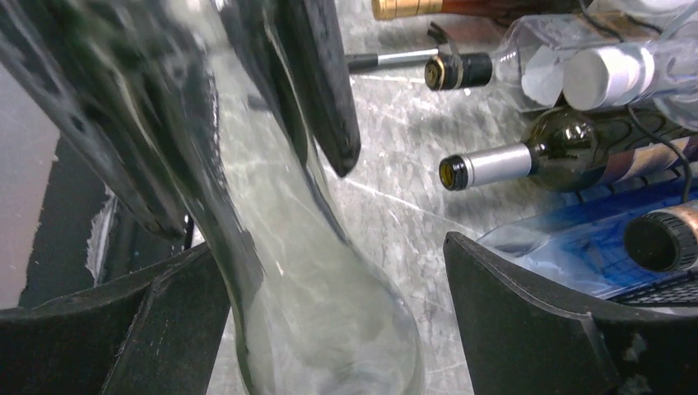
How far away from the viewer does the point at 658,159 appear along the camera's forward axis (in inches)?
11.59

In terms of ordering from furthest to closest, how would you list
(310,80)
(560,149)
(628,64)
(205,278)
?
(560,149)
(628,64)
(205,278)
(310,80)

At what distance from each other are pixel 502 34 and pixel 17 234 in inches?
19.47

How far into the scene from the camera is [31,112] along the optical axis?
0.309 metres

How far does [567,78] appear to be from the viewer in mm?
208

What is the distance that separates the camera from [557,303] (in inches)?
2.93

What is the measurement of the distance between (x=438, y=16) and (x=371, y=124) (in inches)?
6.17

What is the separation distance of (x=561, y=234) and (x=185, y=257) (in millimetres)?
240

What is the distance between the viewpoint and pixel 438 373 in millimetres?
292

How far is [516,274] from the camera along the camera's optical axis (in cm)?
9.6

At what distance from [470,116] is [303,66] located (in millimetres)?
333

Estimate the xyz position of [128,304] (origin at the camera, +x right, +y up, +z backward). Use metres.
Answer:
(-0.050, -0.024, -0.078)

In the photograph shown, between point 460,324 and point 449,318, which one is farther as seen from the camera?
point 449,318

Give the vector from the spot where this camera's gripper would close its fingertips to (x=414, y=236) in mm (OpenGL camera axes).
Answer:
(59, -18, -172)

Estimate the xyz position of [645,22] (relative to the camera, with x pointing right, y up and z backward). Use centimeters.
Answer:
(21.7, 12.9, -26.4)

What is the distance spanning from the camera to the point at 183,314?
102 millimetres

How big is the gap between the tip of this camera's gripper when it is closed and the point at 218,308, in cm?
5.3

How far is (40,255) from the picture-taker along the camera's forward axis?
0.278m

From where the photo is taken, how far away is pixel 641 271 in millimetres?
267

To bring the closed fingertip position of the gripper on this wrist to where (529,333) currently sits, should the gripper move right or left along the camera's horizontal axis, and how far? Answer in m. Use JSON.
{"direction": "right", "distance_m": 0.043}

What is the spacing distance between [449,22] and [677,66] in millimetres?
236

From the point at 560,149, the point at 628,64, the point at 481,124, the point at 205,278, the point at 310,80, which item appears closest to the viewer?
the point at 310,80

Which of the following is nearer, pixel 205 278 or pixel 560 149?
pixel 205 278

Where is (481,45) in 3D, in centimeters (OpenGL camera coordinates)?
(13.8, 16.4, -38.8)

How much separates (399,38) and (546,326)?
0.365 m

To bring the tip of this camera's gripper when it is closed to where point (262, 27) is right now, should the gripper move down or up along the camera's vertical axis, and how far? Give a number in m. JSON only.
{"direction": "up", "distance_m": 0.045}

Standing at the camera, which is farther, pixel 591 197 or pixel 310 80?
pixel 591 197
